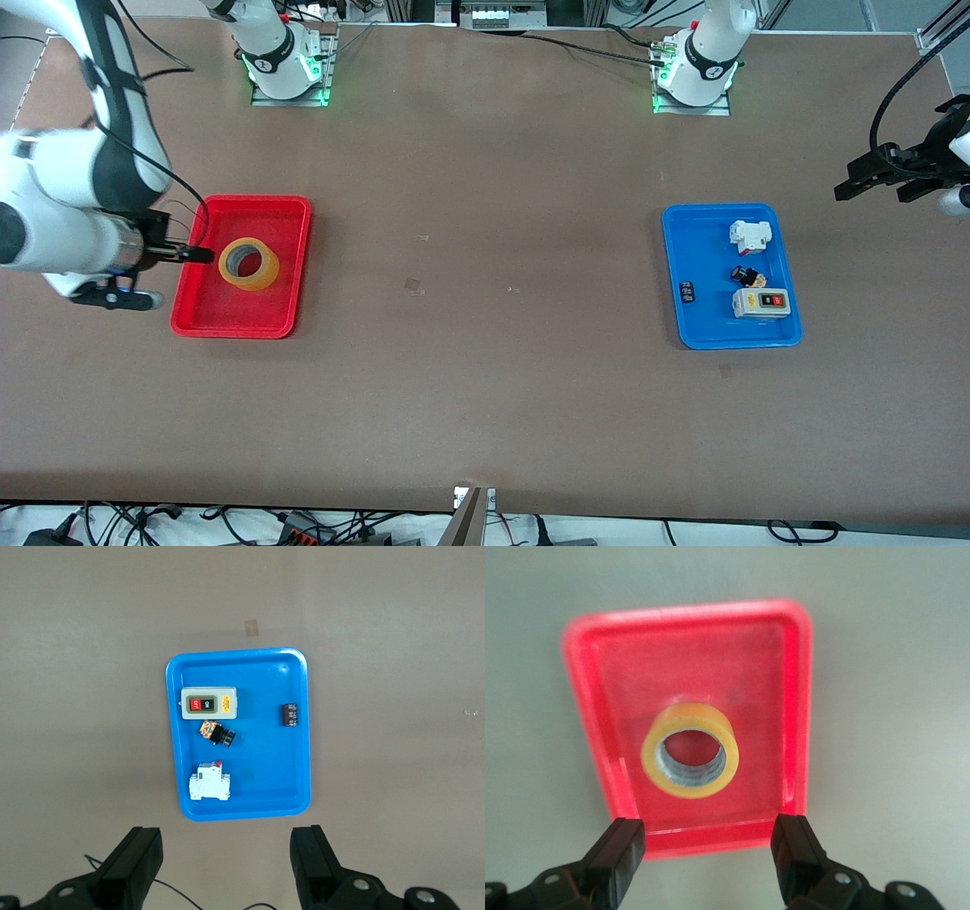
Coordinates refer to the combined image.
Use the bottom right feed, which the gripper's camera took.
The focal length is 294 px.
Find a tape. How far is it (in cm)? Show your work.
Position in the image: (704, 714)
Endpoints: (641, 750), (738, 750)
Size in the image = 738 − 641 = 97 px
Real size ≈ 11.3 cm
Depth = focal length × real size / size in the image = 294 × 11.3 / 97 = 34.2 cm
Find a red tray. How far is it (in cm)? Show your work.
Position in the image: (712, 659)
Endpoints: (588, 740), (809, 720)
Size in the image = √((809 − 588)² + (740 − 720)²) = 222 px
Real size ≈ 26.8 cm
Depth = focal length × real size / size in the image = 294 × 26.8 / 222 = 35.5 cm
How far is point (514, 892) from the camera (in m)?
0.107
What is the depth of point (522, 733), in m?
0.365
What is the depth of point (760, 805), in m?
0.438
